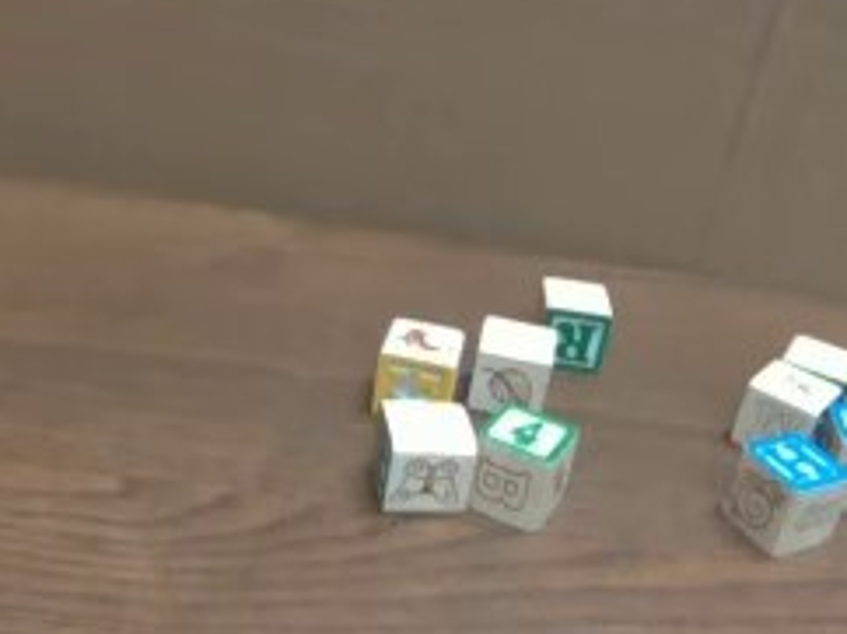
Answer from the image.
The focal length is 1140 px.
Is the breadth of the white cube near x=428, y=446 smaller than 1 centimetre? No
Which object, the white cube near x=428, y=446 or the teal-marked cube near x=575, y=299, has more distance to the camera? The teal-marked cube
